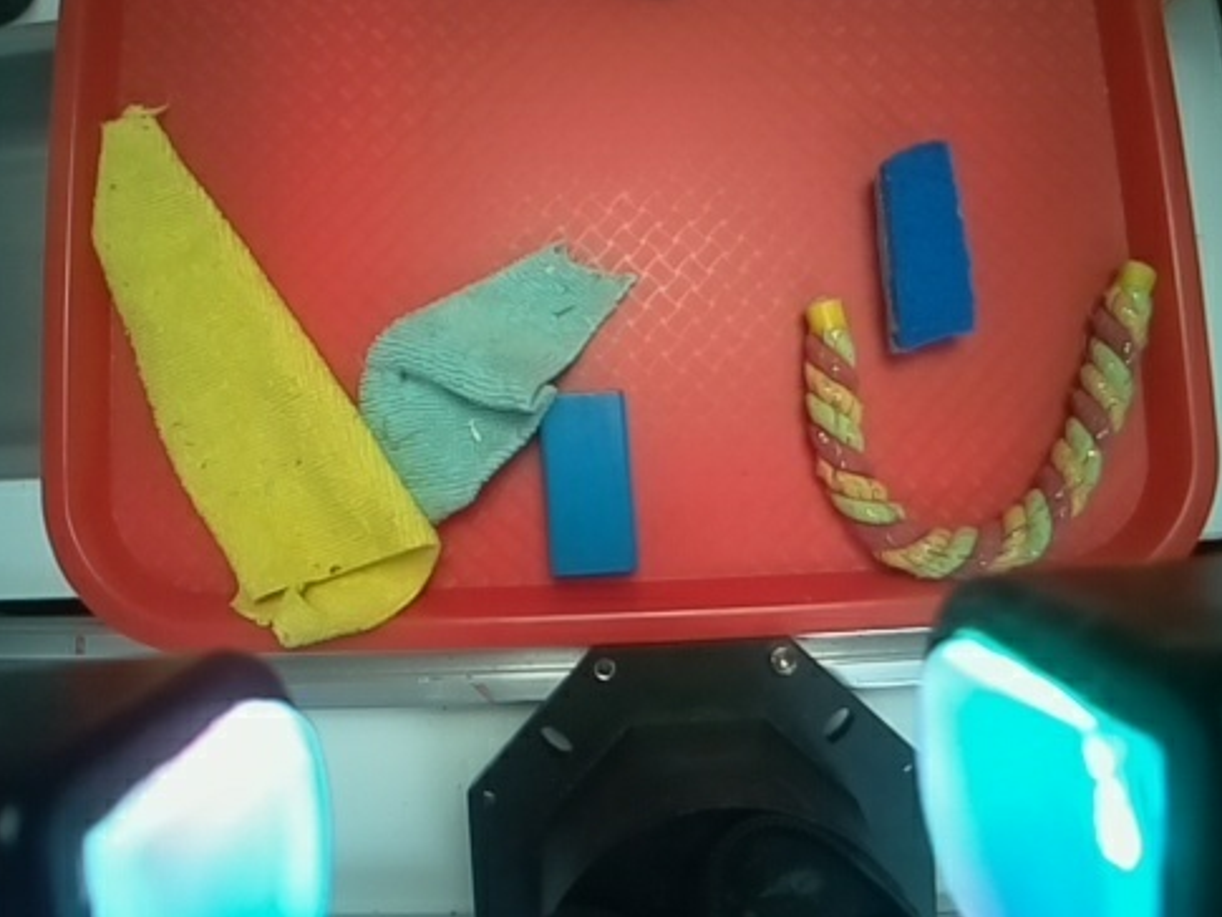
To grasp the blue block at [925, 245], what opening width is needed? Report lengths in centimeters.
Approximately 3.1 centimeters
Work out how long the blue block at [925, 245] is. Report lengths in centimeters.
Approximately 7.1 centimeters
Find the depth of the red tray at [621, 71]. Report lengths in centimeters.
Approximately 30.9 centimeters
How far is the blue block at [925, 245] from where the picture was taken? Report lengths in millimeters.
Approximately 289 millimeters
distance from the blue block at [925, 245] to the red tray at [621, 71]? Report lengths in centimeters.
Approximately 12.9 centimeters
